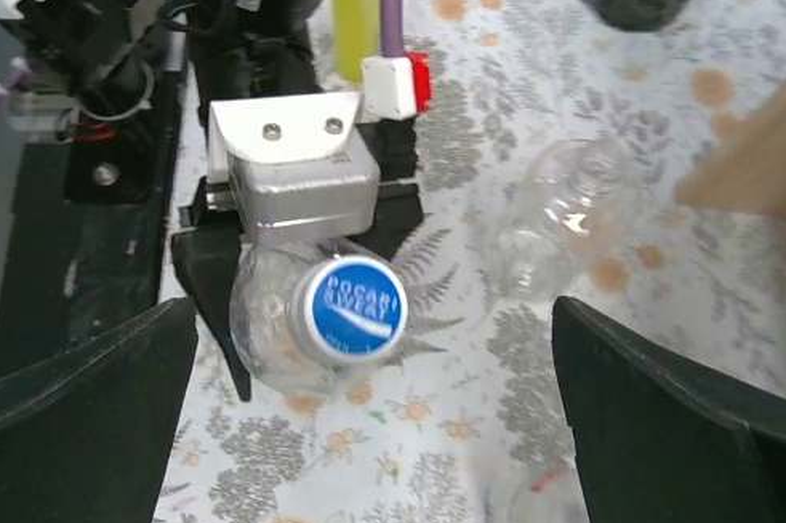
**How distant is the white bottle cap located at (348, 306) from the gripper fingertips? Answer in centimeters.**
1.9

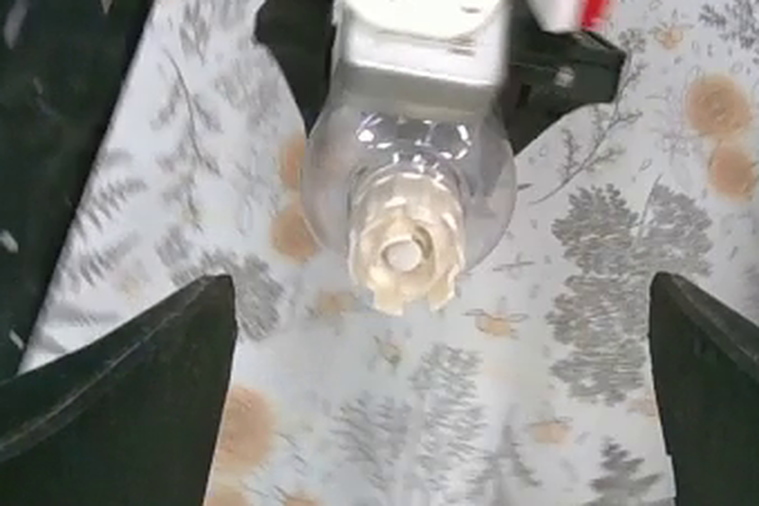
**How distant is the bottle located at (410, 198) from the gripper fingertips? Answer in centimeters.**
8.1

